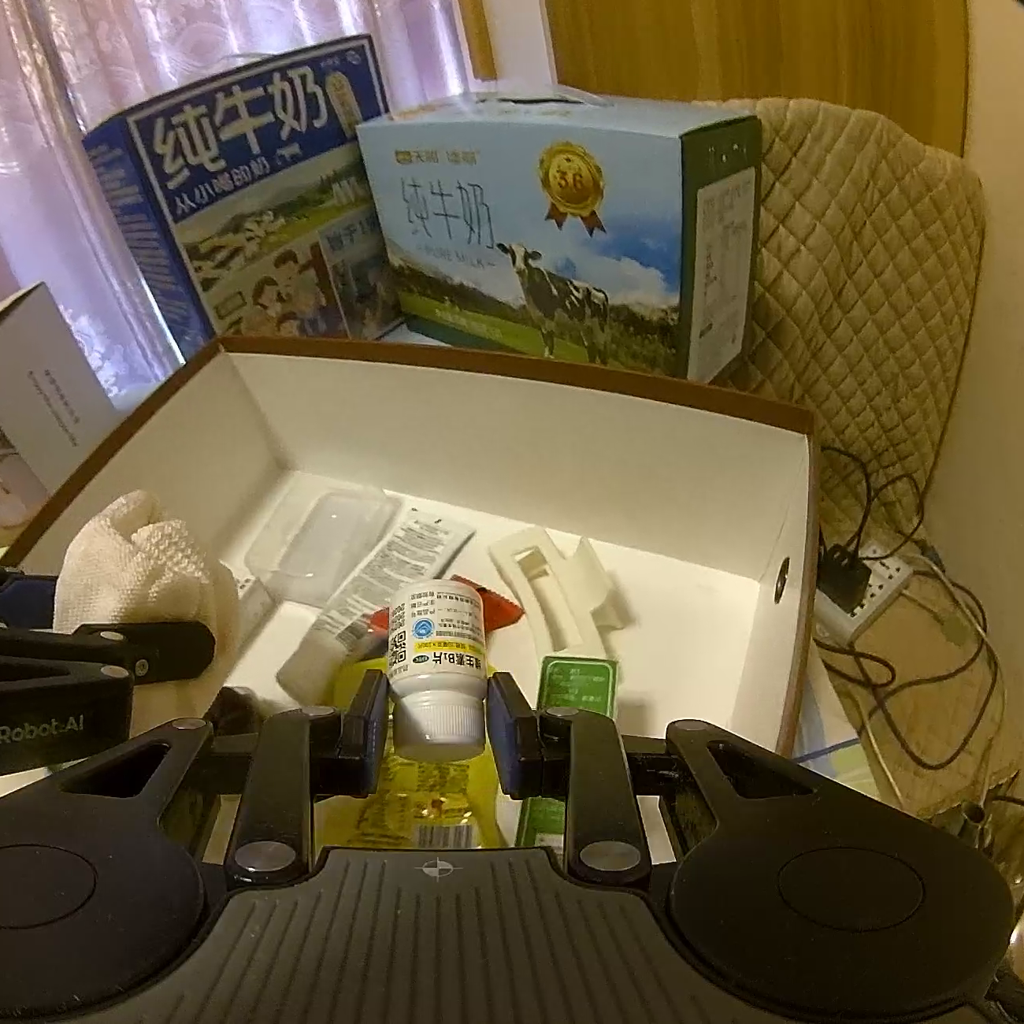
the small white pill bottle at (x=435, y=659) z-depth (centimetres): 13.6
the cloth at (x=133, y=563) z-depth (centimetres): 15.8
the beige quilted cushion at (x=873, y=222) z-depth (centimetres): 39.3
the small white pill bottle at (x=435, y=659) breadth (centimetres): 2.4
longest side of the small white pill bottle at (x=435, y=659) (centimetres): 4.5
